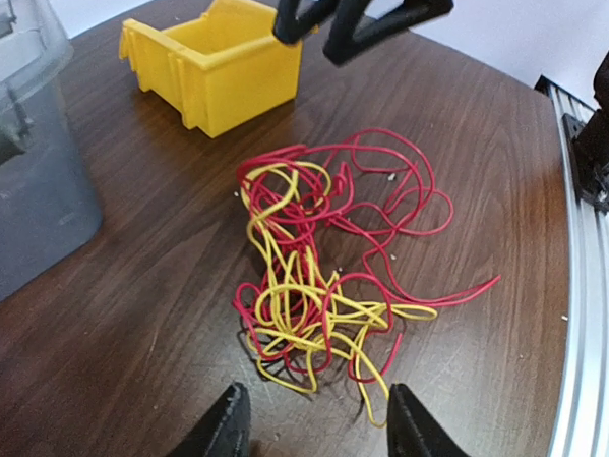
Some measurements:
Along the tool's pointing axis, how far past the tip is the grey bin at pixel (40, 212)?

About 74 mm along the axis.

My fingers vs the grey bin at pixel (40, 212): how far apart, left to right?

Maybe 156 mm to the left.

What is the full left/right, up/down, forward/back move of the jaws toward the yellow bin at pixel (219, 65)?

It's 71 mm to the left, 98 mm up and 183 mm forward.

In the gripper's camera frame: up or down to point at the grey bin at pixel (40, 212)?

Nudge it up.

